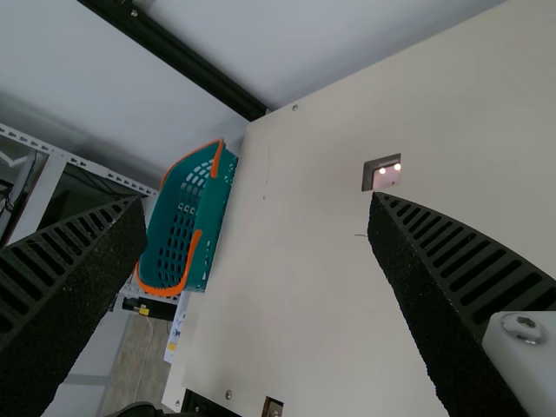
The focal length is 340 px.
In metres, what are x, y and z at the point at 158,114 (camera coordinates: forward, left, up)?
(0.985, 0.348, 0.272)

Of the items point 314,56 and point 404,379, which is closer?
point 404,379

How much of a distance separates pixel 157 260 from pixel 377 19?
746 millimetres

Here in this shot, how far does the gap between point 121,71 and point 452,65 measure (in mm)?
737

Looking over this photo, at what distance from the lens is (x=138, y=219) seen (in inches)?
4.51

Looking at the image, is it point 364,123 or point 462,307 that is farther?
point 364,123

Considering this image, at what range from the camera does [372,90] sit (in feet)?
1.89

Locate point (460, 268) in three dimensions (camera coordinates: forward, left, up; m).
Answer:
(0.071, -0.038, -0.013)

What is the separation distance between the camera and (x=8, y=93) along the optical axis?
1039 millimetres

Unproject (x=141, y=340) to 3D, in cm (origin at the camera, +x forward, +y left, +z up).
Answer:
(250.3, 101.5, -97.5)

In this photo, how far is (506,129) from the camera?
0.39m

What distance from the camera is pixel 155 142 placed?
115.7 centimetres

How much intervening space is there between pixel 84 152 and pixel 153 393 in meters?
1.60

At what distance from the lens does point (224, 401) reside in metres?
0.56

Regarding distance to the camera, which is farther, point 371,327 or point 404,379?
point 371,327

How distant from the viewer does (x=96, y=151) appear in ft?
4.37

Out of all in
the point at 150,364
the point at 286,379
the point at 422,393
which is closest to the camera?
the point at 422,393

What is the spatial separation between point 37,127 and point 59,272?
1447mm

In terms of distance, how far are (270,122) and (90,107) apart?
2.006 feet

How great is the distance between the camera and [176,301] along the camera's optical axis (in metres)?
1.40

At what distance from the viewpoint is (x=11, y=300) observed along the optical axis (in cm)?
6.7

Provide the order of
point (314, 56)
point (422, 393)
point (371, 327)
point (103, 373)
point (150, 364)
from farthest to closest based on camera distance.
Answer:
1. point (103, 373)
2. point (150, 364)
3. point (314, 56)
4. point (371, 327)
5. point (422, 393)

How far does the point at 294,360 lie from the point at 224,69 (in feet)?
1.99
